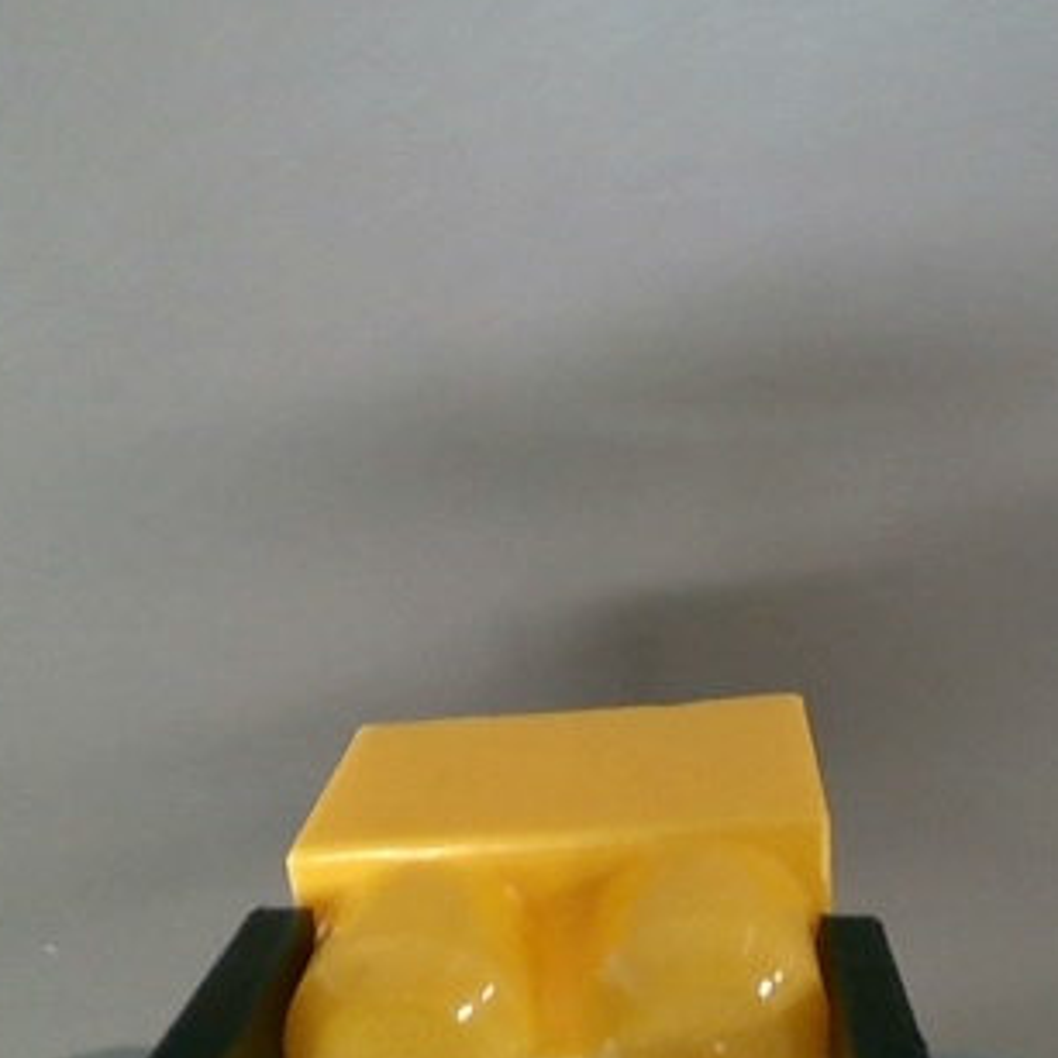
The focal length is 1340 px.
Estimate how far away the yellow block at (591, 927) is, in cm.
15.0
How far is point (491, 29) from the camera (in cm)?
27.2
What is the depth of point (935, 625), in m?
0.298
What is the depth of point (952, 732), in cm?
30.4
